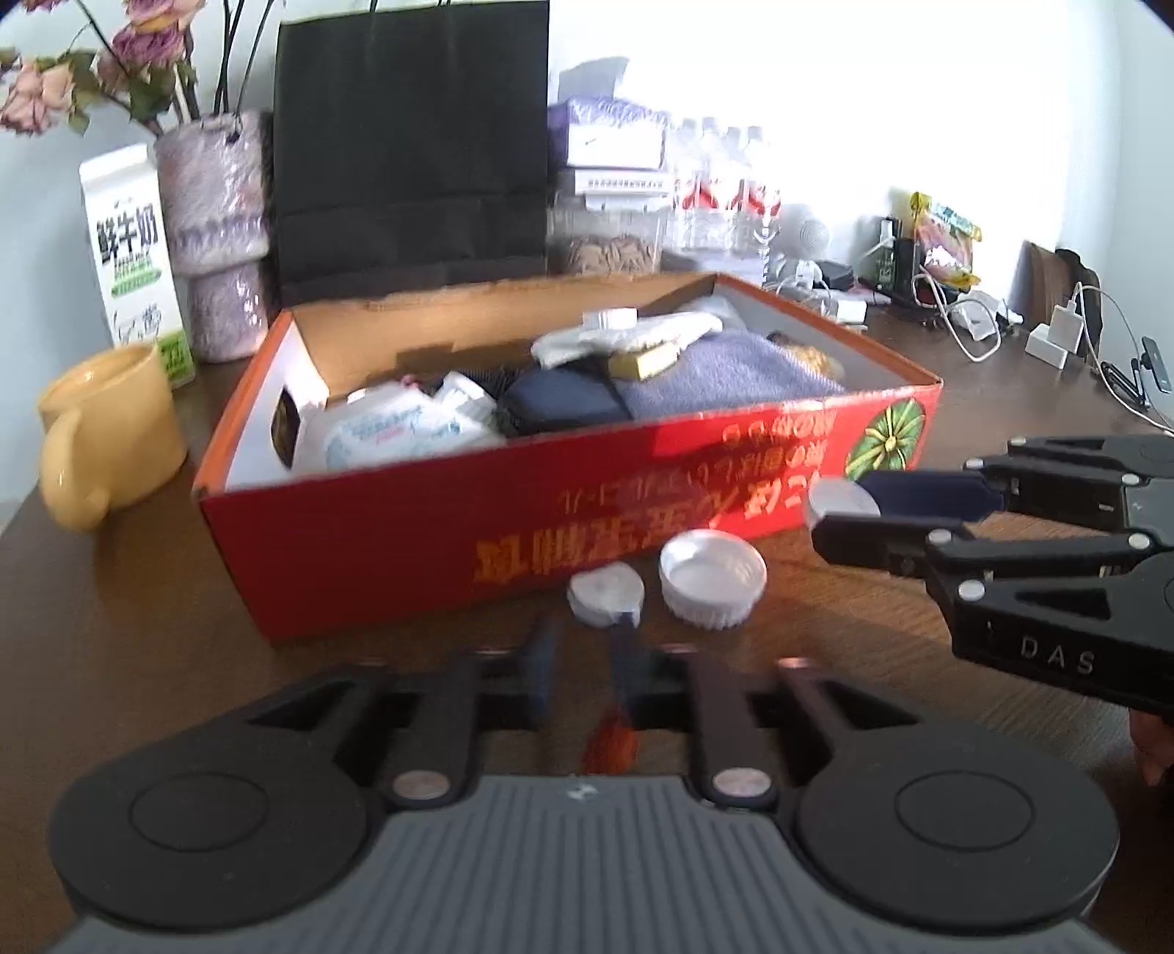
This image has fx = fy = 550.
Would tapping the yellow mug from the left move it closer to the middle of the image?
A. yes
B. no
A
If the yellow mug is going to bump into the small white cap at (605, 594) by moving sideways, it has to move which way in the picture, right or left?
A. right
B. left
A
